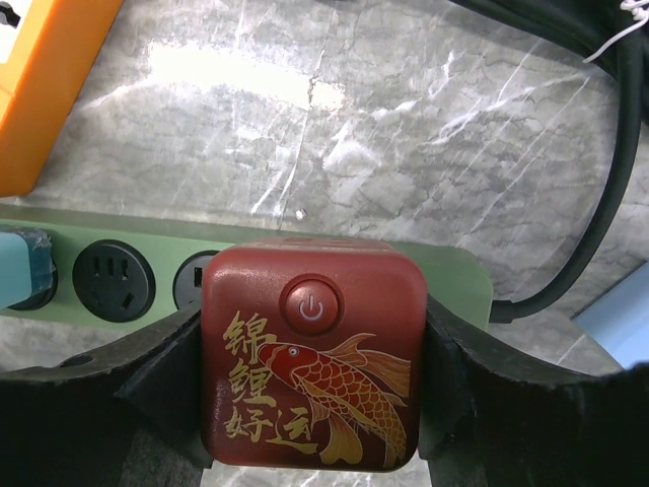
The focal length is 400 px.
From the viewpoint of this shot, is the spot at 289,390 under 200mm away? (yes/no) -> Yes
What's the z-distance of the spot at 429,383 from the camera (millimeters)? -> Maybe 102mm.
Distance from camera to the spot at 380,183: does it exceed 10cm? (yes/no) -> Yes
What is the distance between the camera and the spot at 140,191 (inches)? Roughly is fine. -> Somewhere near 7in.
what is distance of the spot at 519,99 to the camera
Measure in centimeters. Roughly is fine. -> Looks like 16cm.
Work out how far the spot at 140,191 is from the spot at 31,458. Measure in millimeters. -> Around 152mm, point to point.
